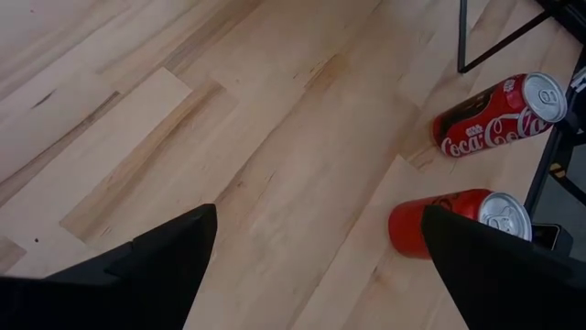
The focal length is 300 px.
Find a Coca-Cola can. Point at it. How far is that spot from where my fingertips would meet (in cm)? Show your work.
Where the fingertips would meet: pixel (322, 219), depth ≈ 11.0 cm
Coca-Cola can: pixel (511, 113), depth ≈ 29.0 cm
Ahead = object depth − fingertip depth = 29.0 − 11.0 = 18.0 cm
Right of the fingertips ≈ 20.3 cm
Down from the fingertips ≈ -7.3 cm
Straight-line distance = √(ahead² + right² + down²) = √(18.0² + 20.3² + (-7.3)²) = 28.1 cm
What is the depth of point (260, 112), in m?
0.334
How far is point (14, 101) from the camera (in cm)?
27.0
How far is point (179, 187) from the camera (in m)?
0.293
